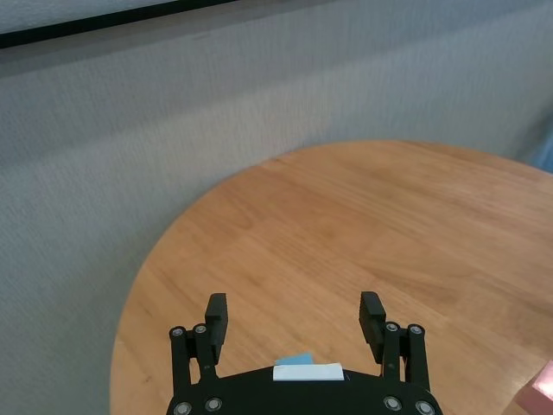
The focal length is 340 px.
Between pixel (14, 241) and pixel (395, 294), the lens is nearest to pixel (395, 294).
The distance of pixel (395, 294) from pixel (442, 324) is about 5 centimeters.
In camera coordinates, pixel (373, 243) has a depth of 40 centimeters.
